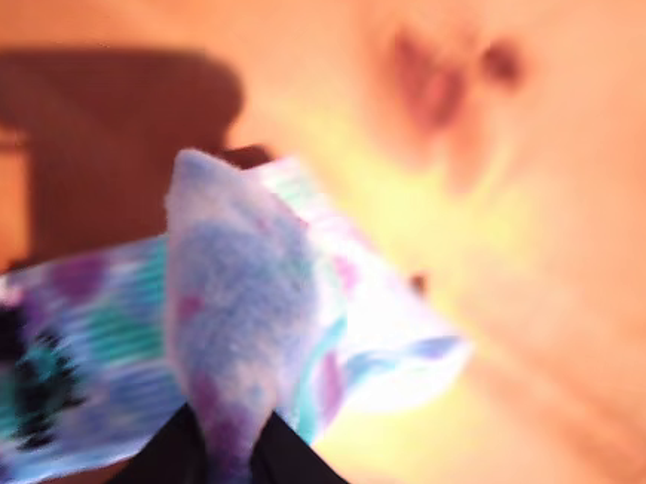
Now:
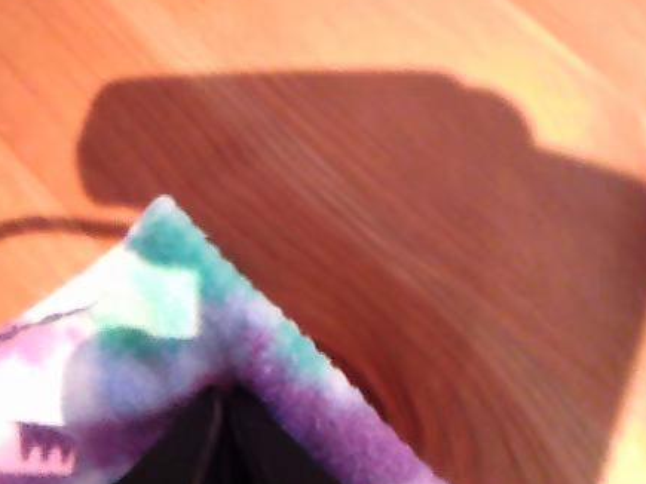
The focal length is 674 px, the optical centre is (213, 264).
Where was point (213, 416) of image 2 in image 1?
on the gripper
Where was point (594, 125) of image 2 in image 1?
[357, 15]
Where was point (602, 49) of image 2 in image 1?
out of view
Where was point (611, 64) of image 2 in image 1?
out of view
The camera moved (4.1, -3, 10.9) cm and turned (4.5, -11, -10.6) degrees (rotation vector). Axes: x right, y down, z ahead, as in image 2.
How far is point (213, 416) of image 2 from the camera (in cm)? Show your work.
Same point in image 1: it moves with the camera, so can't triangulate
Depth ≈ 11.6 cm
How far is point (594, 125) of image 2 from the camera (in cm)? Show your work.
Same point in image 1: (357, 15)
Lens distortion: small
Without the rotation = (357, 15) rotated by (-4.5, 11, 10.6) degrees = (535, 103)
Parallax in x = 535 - 594 = -59 px
Pixels from centre = 535 - 213 = 322 px
Depth = (focal length * move right - pixels from centre * move ahead) / parallax = (674 * 4.1 - 322 * 10.9) / (-59) = (2763.4 - 3509.8) / (-59) = -746.4 / (-59) = 12.7 cm
